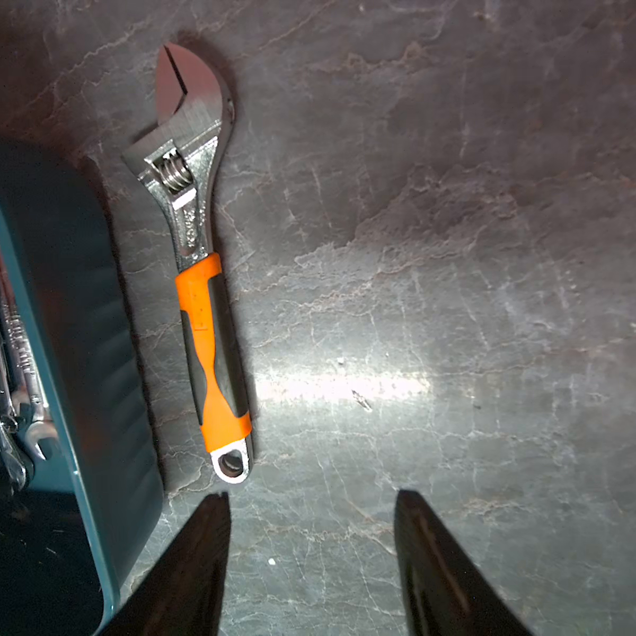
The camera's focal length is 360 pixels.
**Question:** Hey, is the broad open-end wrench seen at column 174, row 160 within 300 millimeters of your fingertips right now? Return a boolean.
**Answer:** true

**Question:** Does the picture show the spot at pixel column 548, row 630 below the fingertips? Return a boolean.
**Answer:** true

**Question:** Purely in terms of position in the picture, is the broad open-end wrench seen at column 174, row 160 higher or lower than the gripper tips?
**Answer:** higher

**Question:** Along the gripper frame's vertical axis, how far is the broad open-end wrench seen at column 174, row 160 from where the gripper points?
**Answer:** 73 millimeters up

